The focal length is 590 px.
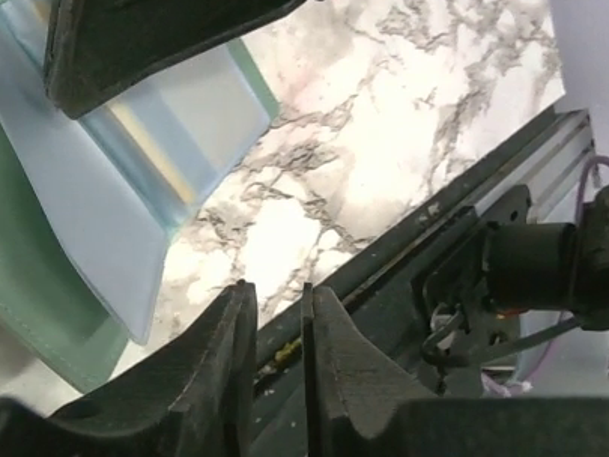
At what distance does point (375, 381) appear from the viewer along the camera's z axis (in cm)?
8.5

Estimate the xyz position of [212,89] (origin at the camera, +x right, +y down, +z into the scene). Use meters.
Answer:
(-0.039, -0.060, 0.253)

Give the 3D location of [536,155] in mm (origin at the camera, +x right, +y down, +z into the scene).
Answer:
(214, -67, 542)

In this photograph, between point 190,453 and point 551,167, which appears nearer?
point 190,453

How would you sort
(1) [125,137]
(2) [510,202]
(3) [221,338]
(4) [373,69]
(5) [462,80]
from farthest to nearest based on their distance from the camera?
(2) [510,202]
(5) [462,80]
(4) [373,69]
(1) [125,137]
(3) [221,338]

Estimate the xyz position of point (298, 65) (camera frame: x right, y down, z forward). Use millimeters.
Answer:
(-3, -82, 297)

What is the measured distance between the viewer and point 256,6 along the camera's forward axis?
17.2 cm

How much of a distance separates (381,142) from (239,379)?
9.72 inches

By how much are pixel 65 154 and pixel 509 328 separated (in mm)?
361

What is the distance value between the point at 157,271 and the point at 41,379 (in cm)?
5.3

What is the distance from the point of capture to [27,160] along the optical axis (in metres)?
0.178

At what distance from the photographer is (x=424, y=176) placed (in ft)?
1.276

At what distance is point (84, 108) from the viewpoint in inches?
7.04

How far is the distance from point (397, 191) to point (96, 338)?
219mm

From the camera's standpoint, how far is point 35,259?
178 millimetres

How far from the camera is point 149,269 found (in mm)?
215

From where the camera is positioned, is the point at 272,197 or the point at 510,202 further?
the point at 510,202

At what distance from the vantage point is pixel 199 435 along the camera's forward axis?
8.2cm

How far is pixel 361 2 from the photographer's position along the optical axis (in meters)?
0.342

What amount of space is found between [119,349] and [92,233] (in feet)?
0.139

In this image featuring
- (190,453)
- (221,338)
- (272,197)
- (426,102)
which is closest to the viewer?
(190,453)

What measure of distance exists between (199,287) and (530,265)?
24.6cm

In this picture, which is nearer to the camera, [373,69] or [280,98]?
[280,98]
